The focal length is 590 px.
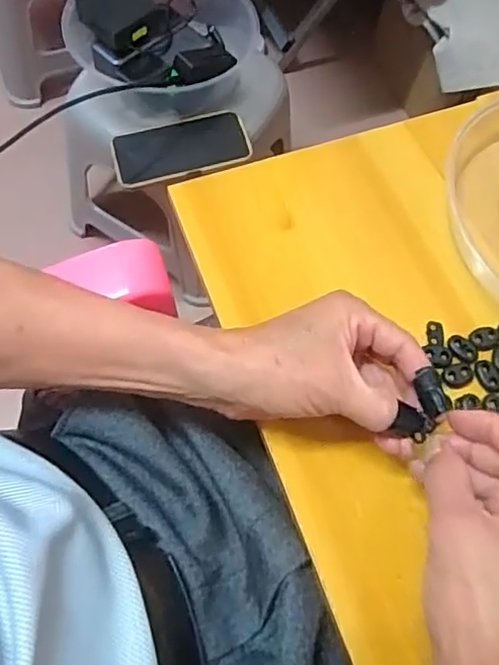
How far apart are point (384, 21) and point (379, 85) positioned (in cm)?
14.7

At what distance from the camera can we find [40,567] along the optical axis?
29.8cm

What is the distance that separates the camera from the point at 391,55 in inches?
46.29

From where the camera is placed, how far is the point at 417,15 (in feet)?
3.199

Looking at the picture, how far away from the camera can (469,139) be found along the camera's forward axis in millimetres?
488

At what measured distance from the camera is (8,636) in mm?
283

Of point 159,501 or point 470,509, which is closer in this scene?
point 470,509

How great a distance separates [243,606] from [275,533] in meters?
0.056

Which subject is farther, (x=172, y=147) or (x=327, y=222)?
(x=172, y=147)

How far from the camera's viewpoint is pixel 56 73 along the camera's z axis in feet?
3.363

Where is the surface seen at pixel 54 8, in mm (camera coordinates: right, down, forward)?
(-333, -553, 917)

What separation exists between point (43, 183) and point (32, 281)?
0.860 m

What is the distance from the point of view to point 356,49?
1172mm

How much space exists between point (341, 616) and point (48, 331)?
9.14 inches

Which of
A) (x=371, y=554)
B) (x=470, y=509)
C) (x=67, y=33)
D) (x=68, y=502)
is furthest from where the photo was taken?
(x=67, y=33)

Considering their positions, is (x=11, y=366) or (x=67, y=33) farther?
(x=67, y=33)

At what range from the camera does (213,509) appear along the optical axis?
413mm

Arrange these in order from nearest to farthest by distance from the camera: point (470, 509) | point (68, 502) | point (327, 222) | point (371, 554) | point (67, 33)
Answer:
1. point (470, 509)
2. point (68, 502)
3. point (371, 554)
4. point (327, 222)
5. point (67, 33)

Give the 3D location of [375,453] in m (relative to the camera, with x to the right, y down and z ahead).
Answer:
(0.079, 0.071, 0.389)

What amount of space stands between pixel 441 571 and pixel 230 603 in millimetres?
152

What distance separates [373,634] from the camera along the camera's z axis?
0.364 metres

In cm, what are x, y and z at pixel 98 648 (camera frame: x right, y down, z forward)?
(-7.0, 14.1, 30.7)

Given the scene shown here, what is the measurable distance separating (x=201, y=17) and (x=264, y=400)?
0.656 meters
